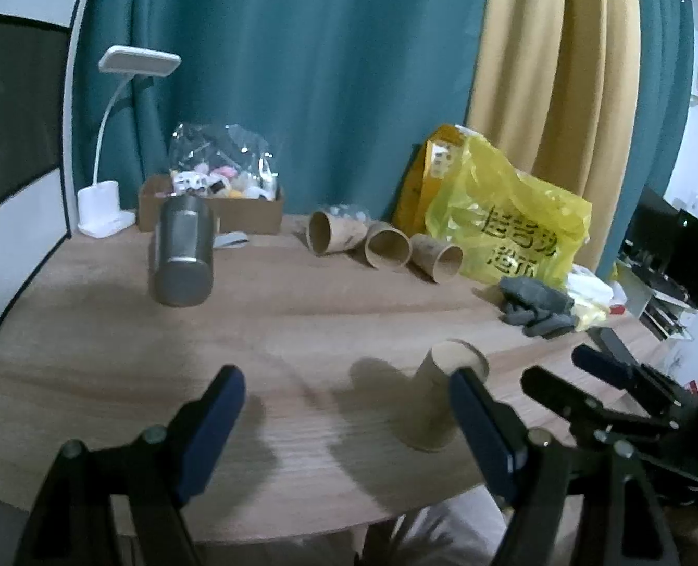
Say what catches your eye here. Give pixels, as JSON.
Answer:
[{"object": "cup", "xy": [443, 395]}]

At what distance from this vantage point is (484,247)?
1.820 feet

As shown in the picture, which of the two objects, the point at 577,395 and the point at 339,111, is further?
the point at 339,111

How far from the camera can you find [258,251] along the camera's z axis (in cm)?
49.3

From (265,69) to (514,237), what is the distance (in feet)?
1.835

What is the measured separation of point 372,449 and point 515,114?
2.644 ft

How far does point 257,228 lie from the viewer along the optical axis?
538 mm

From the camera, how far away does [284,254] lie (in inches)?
19.74

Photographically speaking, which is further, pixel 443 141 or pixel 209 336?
pixel 443 141

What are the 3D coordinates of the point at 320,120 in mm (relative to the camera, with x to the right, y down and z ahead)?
(-58, -334, 596)

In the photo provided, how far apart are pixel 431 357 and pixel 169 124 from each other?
22.95 inches

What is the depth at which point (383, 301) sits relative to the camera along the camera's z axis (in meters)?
0.441

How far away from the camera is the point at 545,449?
0.065 m

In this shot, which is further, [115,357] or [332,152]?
[332,152]

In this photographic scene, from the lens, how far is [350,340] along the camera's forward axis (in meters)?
0.356

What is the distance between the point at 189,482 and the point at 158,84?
2.020 feet

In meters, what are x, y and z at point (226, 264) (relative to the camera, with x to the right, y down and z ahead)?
(-0.176, -0.027, 0.438)

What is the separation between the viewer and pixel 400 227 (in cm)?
71.1
